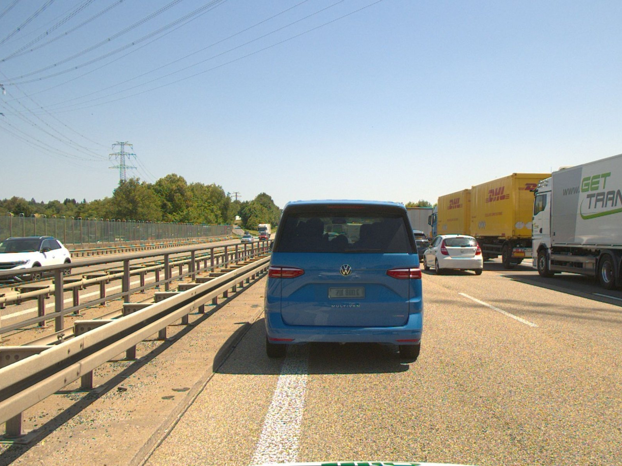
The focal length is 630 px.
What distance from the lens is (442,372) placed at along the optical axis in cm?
688

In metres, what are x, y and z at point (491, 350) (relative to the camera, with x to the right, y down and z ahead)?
(2.37, 1.47, 8.19)

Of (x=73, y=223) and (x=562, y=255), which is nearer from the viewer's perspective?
(x=562, y=255)

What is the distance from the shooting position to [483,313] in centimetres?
1195

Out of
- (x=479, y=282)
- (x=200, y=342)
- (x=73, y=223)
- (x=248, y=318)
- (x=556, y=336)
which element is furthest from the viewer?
(x=73, y=223)

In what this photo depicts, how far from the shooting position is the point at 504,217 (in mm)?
28281

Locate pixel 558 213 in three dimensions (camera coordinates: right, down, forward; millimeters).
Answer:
(8576, -647, 21436)

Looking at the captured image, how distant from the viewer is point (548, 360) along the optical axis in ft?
24.7

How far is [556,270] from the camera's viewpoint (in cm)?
2236

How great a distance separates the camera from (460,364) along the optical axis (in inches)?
290

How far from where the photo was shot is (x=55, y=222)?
186 feet

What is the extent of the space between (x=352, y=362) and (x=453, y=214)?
107ft

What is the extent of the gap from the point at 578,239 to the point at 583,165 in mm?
2245

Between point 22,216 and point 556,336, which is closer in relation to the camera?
point 556,336

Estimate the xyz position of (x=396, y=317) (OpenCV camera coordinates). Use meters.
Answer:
(0.97, 0.91, 7.03)

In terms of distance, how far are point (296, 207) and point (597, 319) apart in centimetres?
688

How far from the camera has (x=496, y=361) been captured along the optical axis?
7.56m

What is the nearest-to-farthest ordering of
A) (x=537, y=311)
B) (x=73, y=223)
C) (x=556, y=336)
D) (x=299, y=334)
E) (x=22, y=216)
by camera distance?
(x=299, y=334), (x=556, y=336), (x=537, y=311), (x=22, y=216), (x=73, y=223)

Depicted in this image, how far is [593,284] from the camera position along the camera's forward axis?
1906cm

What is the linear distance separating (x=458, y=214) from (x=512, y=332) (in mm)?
28417

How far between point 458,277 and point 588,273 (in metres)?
4.46

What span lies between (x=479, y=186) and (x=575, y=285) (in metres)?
14.7
